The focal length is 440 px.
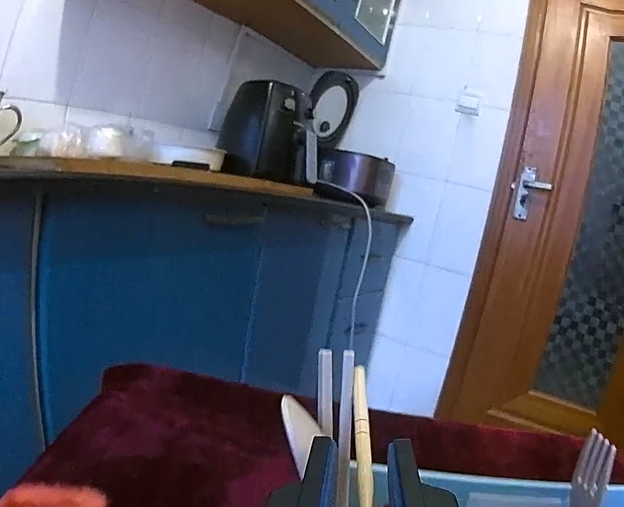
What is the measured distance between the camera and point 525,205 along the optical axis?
1.30 meters

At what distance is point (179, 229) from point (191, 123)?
2.290ft

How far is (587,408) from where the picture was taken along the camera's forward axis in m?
1.20

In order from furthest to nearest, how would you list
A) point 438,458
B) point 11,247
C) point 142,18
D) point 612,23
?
point 612,23 → point 142,18 → point 11,247 → point 438,458

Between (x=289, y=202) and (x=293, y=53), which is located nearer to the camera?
(x=289, y=202)

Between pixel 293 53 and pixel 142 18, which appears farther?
pixel 293 53

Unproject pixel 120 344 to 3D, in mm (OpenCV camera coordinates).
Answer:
(-291, 124, 608)

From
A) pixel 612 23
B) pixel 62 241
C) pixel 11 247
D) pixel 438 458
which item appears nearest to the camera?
pixel 438 458

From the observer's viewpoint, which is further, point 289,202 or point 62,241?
point 289,202

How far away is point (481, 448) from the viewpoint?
0.38 meters

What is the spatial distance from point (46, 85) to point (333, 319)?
98.3cm

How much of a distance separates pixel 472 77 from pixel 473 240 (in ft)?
1.93

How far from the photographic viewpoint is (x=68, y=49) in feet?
2.79

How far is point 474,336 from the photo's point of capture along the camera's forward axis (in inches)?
54.53

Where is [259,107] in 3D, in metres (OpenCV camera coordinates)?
(-0.143, -0.387, 1.113)

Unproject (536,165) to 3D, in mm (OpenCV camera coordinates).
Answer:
(706, -312, 1275)

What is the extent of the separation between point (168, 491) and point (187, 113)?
1.16 m

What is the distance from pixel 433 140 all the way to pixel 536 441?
4.058ft

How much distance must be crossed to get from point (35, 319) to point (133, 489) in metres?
0.34

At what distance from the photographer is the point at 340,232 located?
114.9 cm

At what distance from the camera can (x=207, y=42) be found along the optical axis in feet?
3.96

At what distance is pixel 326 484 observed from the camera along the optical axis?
0.09 metres

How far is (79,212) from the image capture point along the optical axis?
20.05 inches
